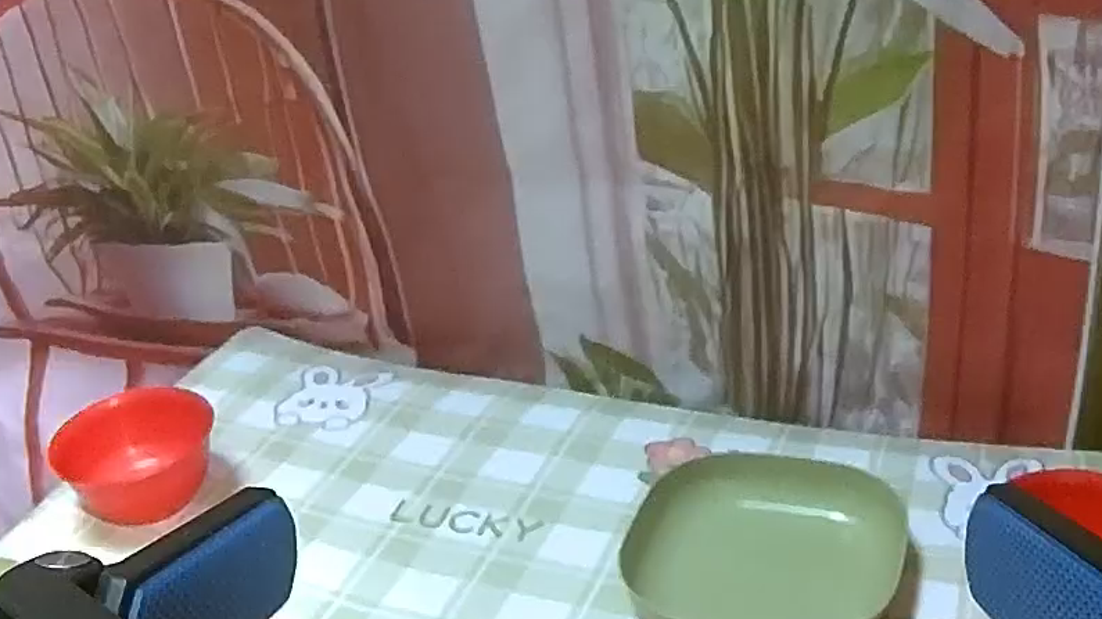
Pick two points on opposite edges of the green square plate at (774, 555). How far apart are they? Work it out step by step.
Physical span ≈ 15.6 cm
Edges: (627, 531), (900, 576)
Span in pixels = √((900 − 627)² + (576 − 531)²) = 277 px
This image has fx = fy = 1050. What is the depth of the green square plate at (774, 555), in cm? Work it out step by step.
Depth = focal length × physical span ÷ span in pixels = 1050 × 15.6 ÷ 277 = 59.1 cm
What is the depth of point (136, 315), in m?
0.920
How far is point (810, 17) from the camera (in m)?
0.629
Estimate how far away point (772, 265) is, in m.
0.721
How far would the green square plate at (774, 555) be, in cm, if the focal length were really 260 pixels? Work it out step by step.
Depth = focal length × physical span ÷ span in pixels = 260 × 15.6 ÷ 277 = 14.6 cm
